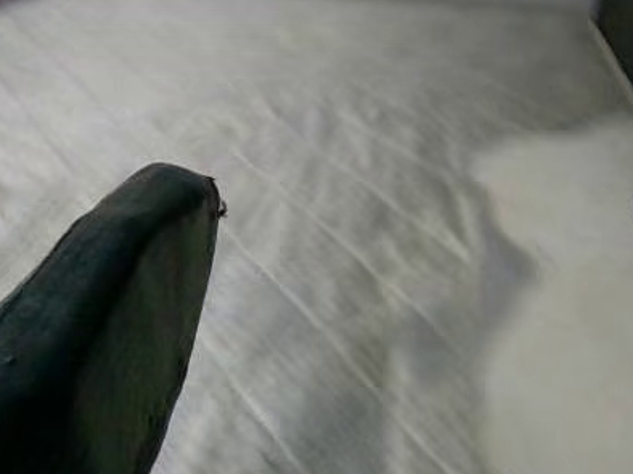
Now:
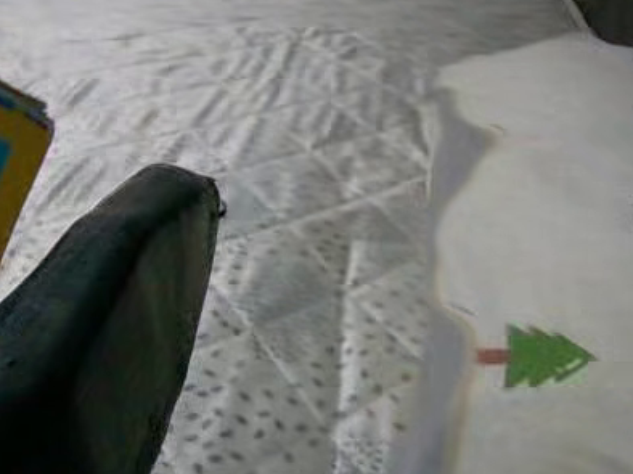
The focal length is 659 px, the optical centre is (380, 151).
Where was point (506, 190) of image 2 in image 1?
[548, 332]
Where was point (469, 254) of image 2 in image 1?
[513, 409]
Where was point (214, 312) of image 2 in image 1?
[258, 448]
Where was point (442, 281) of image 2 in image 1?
[486, 436]
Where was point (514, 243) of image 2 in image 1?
[559, 402]
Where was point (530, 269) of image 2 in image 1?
[577, 438]
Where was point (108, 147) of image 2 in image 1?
hidden
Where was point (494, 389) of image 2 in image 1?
out of view
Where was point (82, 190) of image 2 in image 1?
hidden
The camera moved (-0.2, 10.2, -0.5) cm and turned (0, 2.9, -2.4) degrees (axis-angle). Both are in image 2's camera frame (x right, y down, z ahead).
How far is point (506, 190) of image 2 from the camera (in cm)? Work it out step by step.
Same point in image 1: (548, 332)
Lens distortion: small
With the camera's turn undone = (548, 332) rotated by (0, -2.9, 2.4) degrees = (505, 336)
Parallax in y = 336 − 190 = 146 px
Pixels from centre = 336 − 151 = 185 px
Depth = (focal length × move down − pixels from centre × move ahead) / parallax = (659 × 10.2 − 185 × (-0.5)) / 146 = (6721.8 − (-92.5)) / 146 = 6814.3 / 146 = 46.7 cm
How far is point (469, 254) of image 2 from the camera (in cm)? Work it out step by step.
Same point in image 1: (513, 409)
Lens distortion: small
With the camera's turn undone = (513, 409) rotated by (0, -2.9, 2.4) degrees = (468, 411)
Parallax in y = 411 − 254 = 157 px
Pixels from centre = 411 − 151 = 260 px
Depth = (focal length × move down − pixels from centre × move ahead) / parallax = (659 × 10.2 − 260 × (-0.5)) / 157 = (6721.8 − (-130)) / 157 = 6851.8 / 157 = 43.6 cm
